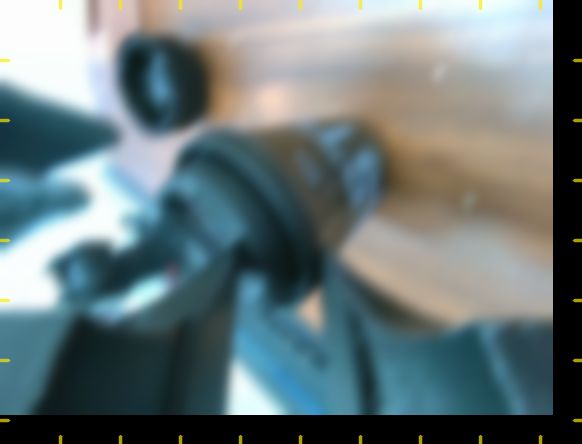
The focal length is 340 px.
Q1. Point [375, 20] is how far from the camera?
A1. Maybe 18 cm.

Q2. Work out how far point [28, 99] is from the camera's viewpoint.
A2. It's roughly 16 cm from the lens.

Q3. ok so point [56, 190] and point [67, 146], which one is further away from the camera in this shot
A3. Point [67, 146] is deeper.

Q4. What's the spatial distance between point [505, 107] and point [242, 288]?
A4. approx 14 cm

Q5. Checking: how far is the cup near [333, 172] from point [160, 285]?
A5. Close to 48 cm.

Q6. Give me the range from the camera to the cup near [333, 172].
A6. 15 cm.

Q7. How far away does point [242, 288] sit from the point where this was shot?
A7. Approximately 14 cm.

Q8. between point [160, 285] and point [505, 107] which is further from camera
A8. I think point [160, 285].

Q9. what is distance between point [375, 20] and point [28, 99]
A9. approx 18 cm

